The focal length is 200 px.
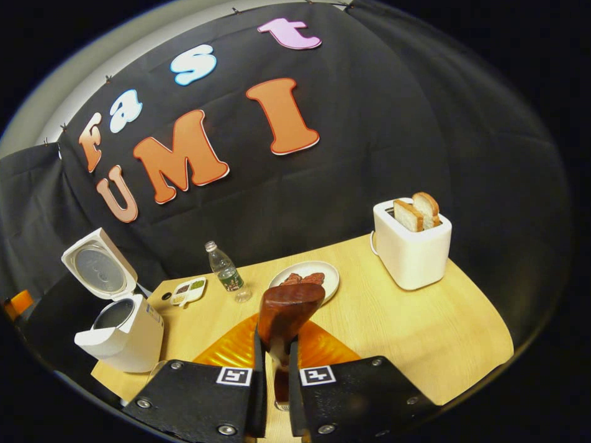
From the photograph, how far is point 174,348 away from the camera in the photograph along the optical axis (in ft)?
1.119

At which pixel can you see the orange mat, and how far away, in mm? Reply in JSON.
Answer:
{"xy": [237, 350], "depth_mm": 81}

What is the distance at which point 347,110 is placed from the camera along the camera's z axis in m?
0.463

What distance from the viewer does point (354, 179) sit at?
0.550m

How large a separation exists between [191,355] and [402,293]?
19.67 inches

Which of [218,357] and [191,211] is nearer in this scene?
[218,357]

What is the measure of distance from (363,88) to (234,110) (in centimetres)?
38.2

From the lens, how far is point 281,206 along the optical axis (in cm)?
60.5

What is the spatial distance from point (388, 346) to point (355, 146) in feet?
1.765

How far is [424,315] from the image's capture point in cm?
27.3

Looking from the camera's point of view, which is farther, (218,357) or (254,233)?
(254,233)

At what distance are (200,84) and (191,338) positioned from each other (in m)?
0.844

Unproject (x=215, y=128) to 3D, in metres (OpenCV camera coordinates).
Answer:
(-0.229, -0.320, 0.504)

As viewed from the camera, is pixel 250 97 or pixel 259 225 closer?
pixel 250 97

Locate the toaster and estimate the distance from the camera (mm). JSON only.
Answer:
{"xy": [412, 250], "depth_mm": 314}

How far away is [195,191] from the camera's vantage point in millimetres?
600

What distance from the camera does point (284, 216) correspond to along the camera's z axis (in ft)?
2.032

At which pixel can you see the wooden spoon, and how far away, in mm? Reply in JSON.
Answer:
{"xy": [287, 317], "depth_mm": 85}

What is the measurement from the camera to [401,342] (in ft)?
0.791

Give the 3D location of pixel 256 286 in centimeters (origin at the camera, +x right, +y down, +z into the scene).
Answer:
(-11.5, 22.4, 56.6)
